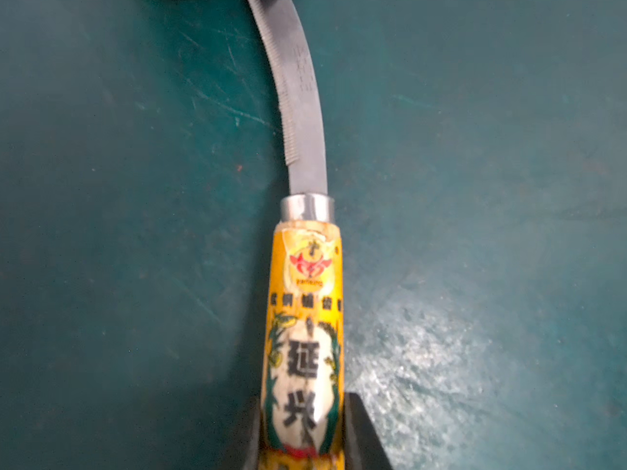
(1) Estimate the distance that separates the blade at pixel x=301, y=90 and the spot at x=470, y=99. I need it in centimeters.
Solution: 7.1
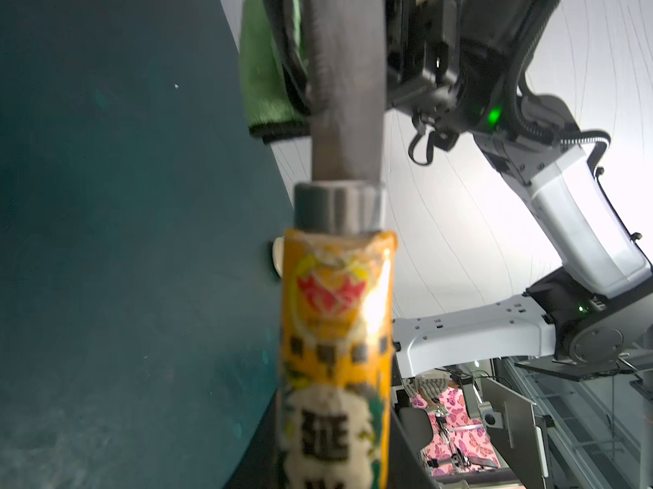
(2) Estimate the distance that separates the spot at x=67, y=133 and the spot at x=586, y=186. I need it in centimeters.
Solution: 42.6
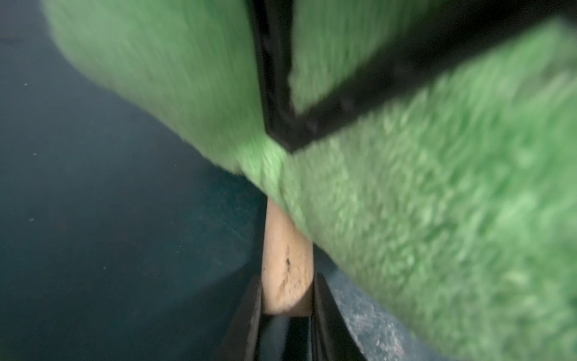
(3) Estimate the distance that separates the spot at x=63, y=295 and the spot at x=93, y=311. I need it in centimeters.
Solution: 1.4
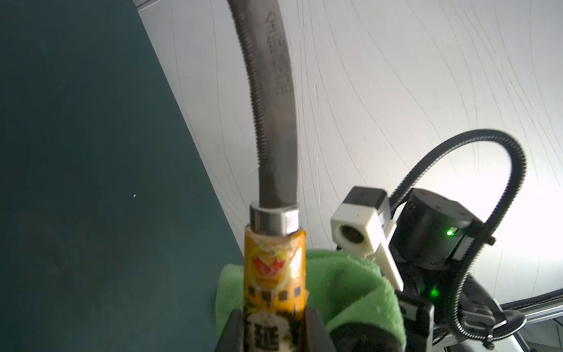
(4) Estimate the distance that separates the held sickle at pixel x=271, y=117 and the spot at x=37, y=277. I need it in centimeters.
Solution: 23.8
